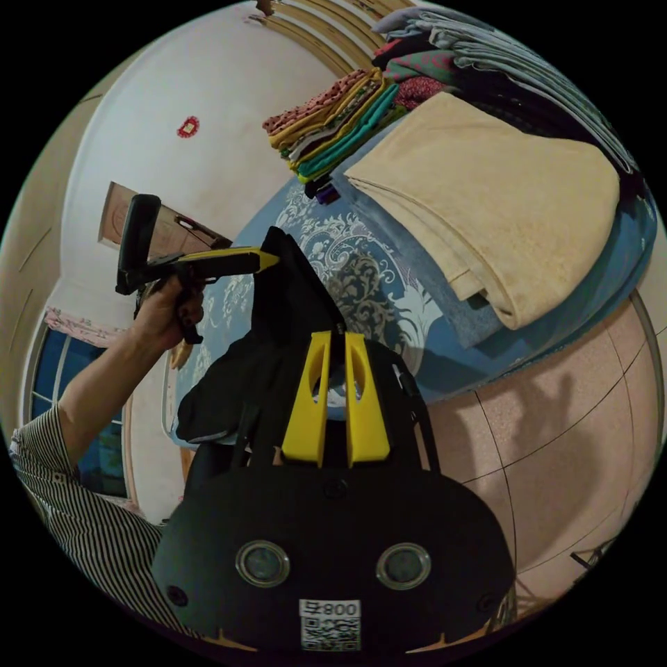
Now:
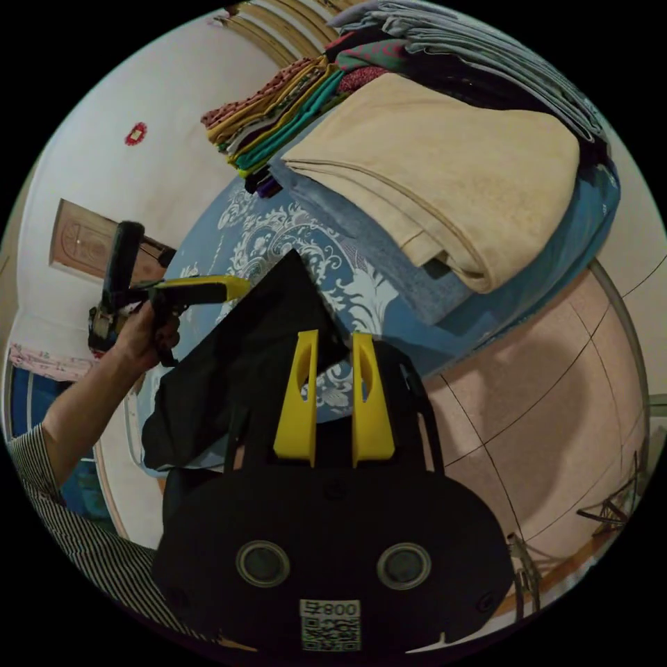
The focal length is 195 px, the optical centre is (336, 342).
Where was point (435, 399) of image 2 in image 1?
[462, 416]
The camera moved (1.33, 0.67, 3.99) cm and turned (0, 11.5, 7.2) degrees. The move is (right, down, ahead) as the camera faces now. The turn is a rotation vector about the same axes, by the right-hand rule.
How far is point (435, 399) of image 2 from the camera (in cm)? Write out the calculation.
Same point in image 1: (462, 416)
Lens distortion: too large to triangulate
Depth ≈ 75.1 cm
